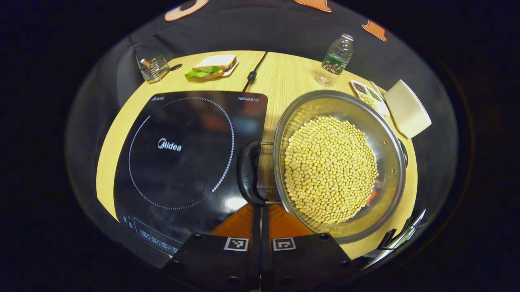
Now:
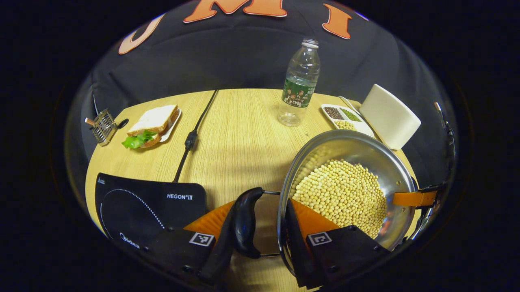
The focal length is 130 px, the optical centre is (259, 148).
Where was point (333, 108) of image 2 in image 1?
[361, 85]
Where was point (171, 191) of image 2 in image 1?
[242, 96]
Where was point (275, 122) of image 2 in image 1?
[313, 80]
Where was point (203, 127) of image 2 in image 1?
[258, 72]
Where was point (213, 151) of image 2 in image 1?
[266, 86]
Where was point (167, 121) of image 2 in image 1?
[231, 63]
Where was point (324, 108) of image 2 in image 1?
[353, 83]
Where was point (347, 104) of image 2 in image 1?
[375, 88]
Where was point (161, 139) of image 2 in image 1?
[223, 74]
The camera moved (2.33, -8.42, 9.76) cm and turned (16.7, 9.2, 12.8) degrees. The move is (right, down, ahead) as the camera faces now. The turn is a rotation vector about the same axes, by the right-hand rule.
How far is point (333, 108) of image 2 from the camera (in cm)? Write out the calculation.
In image 1: (361, 85)
Lens distortion: too large to triangulate
Depth by eye ≈ 36.7 cm
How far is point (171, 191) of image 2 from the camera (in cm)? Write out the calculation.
In image 1: (242, 96)
Lens distortion: too large to triangulate
Depth by eye ≈ 11.7 cm
